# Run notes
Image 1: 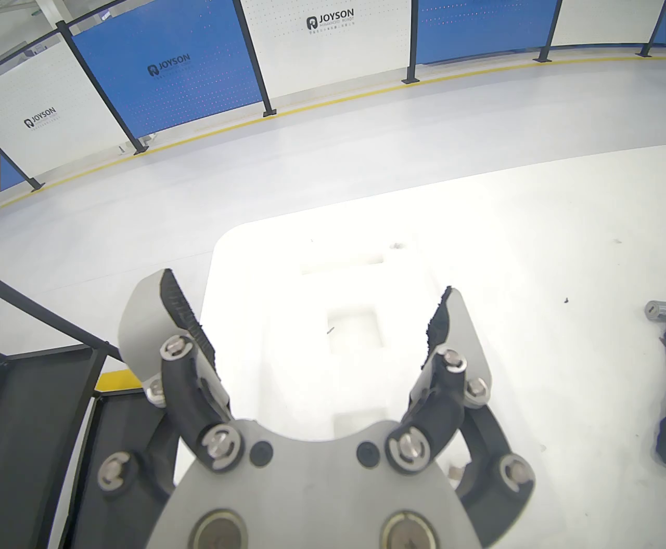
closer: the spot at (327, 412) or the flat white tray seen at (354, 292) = the spot at (327, 412)
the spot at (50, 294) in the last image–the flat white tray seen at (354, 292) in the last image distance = 2.111 metres
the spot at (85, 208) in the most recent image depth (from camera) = 2.072 metres
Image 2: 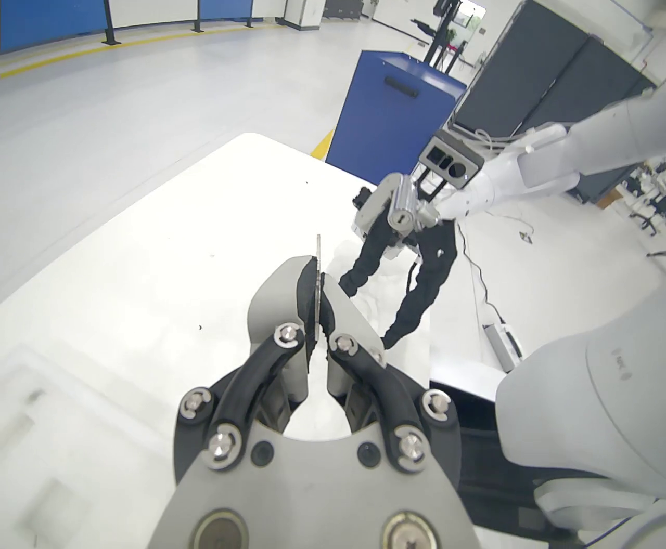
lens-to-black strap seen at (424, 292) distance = 0.221 metres
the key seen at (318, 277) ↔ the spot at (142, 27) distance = 4.493 metres
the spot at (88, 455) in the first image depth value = 0.728 metres
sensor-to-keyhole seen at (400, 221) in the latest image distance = 0.178 metres
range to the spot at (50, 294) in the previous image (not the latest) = 1.462 metres
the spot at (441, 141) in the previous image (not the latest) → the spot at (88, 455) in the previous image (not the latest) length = 2.386 metres
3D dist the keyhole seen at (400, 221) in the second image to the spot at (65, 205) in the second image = 1.629 metres
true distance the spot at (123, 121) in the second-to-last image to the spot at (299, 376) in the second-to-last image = 3.292 metres
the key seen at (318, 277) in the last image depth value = 0.124 metres
